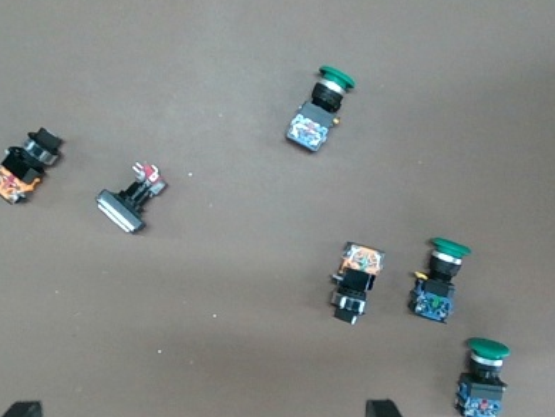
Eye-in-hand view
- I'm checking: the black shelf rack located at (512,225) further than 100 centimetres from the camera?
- I'd need a view that shows the black shelf rack, and this one doesn't.
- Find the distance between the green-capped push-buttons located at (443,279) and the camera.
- Around 54.6 centimetres
